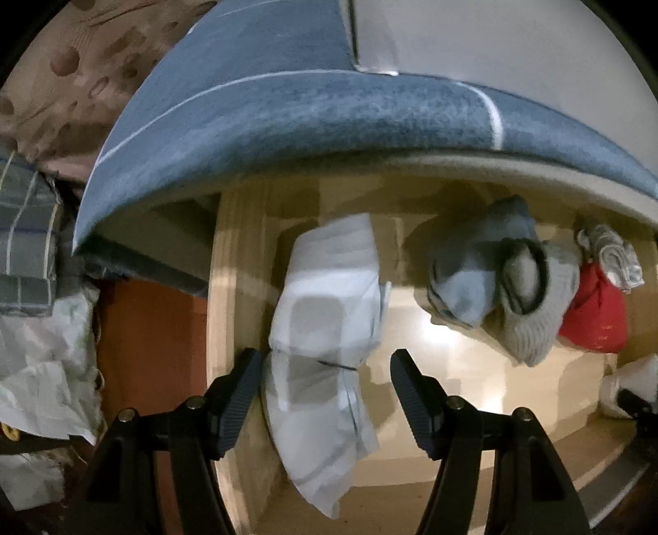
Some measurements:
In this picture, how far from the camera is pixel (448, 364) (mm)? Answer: ~158 millimeters
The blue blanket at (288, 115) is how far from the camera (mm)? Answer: ~38 millimeters
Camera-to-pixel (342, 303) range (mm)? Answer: ~127 millimeters
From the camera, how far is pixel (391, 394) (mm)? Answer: ~159 millimeters
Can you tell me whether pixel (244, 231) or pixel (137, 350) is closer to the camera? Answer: Pixel (244, 231)
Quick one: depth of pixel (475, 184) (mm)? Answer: ~179 millimeters
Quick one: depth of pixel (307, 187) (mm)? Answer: ~195 millimeters
